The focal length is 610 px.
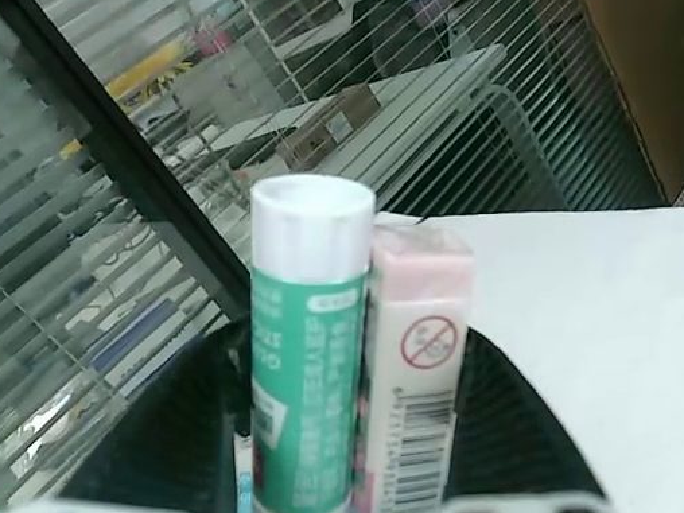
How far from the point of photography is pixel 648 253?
0.423 meters

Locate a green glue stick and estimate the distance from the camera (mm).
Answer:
(307, 342), 107 mm

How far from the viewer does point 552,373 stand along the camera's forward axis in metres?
0.397

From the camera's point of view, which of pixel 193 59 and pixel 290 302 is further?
pixel 193 59

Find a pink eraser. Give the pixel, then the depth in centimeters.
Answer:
(415, 368), 11.4 centimeters

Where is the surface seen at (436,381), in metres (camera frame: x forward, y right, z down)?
(0.116, 0.018, 0.024)

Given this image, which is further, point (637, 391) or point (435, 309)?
point (637, 391)

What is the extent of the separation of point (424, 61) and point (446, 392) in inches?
30.73

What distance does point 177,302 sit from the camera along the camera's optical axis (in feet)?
2.206

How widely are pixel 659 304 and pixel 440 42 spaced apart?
1.853 feet

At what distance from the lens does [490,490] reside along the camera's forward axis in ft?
0.285

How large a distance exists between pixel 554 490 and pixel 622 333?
1.111ft

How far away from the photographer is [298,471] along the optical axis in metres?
0.118

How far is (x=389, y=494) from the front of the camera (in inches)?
5.01

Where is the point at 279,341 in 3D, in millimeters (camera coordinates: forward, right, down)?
(108, -11, 15)

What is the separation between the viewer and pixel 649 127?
3.585 ft

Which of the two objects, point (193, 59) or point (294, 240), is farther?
point (193, 59)

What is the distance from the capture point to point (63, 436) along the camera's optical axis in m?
0.624

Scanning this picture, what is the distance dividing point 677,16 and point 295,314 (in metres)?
1.234
